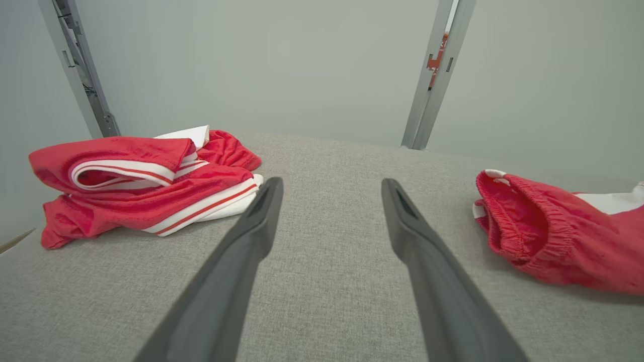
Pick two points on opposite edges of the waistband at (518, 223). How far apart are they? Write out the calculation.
Actual size ≈ 9.2 cm
Edge pixels: (474, 210), (572, 239)
Apparent size = sqrt((572 - 474)^2 + (239 - 210)^2) = 102 px
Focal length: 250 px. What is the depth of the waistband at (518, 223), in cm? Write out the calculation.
Distance from the camera = focal length * actual size / apparent size = 250 * 9.2 / 102 = 22.5 cm
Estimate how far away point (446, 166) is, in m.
0.387
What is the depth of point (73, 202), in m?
0.219
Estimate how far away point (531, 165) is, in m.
0.725
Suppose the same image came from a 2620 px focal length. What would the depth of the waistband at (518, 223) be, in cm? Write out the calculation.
Distance from the camera = focal length * actual size / apparent size = 2620 * 9.2 / 102 = 236.3 cm
